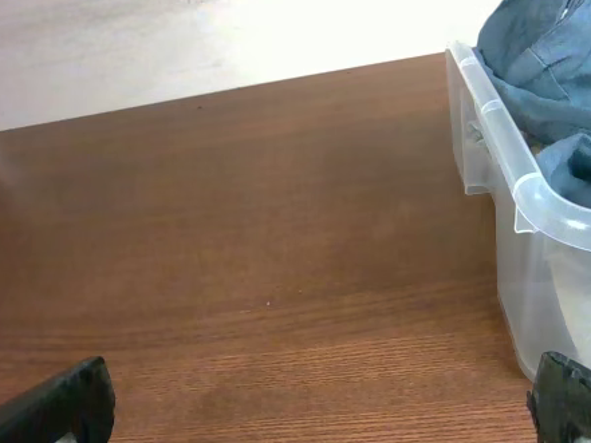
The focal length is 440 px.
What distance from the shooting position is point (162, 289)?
1.139 feet

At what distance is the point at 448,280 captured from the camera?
28.9 centimetres

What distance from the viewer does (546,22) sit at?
0.686 ft

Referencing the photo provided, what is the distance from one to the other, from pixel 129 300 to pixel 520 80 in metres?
0.309

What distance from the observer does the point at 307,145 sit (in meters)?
0.463

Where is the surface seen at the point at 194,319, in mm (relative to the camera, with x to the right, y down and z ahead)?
(-71, 70, 316)

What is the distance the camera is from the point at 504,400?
0.221 m

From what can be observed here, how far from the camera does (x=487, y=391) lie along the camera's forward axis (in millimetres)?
227

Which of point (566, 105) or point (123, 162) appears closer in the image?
point (566, 105)

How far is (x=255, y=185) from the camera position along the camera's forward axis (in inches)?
16.82

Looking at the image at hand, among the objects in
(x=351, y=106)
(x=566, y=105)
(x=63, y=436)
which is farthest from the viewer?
(x=351, y=106)

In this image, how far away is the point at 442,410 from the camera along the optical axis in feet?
0.741

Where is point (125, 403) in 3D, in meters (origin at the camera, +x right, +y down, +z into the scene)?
(-0.105, 0.113, 0.277)

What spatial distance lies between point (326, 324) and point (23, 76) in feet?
1.970

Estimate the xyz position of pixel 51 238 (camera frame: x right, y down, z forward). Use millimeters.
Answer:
(-234, 17, 435)

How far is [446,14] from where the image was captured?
538 millimetres

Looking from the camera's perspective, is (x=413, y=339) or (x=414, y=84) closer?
(x=413, y=339)

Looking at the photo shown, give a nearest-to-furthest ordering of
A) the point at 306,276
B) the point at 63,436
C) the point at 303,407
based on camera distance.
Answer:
the point at 63,436
the point at 303,407
the point at 306,276

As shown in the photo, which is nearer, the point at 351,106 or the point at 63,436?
the point at 63,436

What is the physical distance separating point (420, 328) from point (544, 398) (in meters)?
0.184

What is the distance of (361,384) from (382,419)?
2.4cm

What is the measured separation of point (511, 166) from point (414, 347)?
0.447ft

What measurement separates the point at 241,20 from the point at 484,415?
0.525 meters
